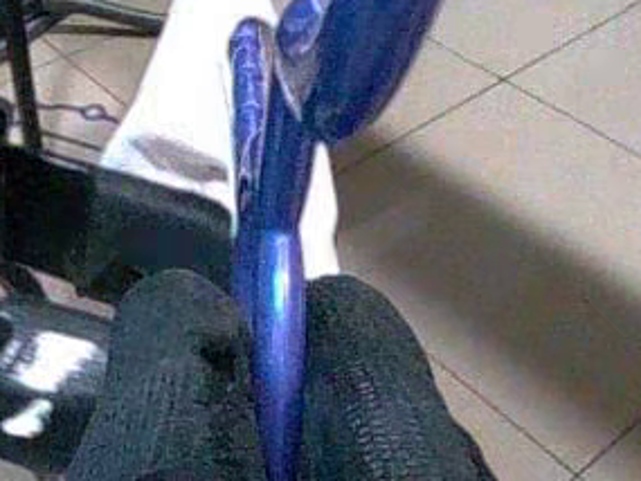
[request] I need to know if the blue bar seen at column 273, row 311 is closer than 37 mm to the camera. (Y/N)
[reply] N
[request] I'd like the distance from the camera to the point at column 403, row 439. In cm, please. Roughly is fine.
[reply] 7 cm
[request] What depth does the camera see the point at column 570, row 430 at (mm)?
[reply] 1131 mm
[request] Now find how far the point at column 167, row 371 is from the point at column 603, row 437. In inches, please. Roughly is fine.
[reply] 45 in
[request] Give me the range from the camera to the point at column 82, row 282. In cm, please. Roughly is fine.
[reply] 19 cm
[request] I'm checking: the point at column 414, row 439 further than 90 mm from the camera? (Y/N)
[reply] N
